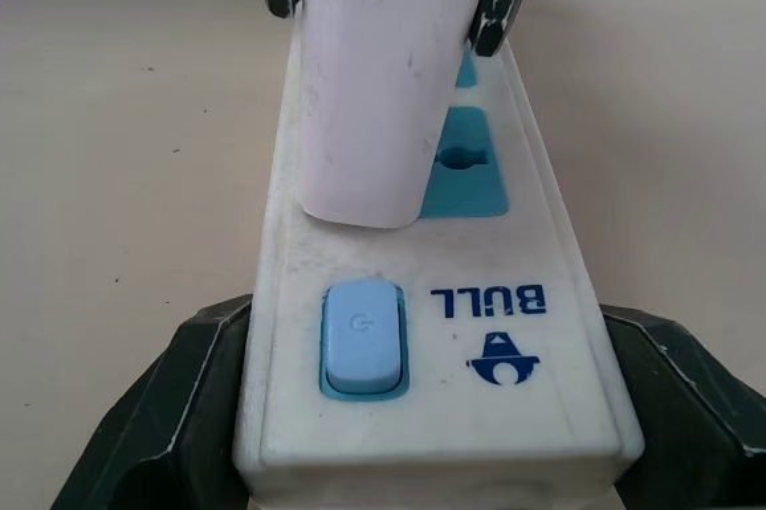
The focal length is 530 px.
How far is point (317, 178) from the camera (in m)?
0.088
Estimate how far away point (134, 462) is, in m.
0.058
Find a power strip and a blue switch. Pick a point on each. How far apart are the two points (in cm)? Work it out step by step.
Power strip: pixel (428, 333), depth: about 8.1 cm
Blue switch: pixel (361, 335), depth: about 7.7 cm
Offset in the image plane: about 1.0 cm
Depth offset = 8.1 - 7.7 = 0.4 cm
Distance = sqrt(offset in the image plane^2 + depth offset^2) = sqrt(1.0^2 + 0.4^2) = 1.1 cm
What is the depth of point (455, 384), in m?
0.076
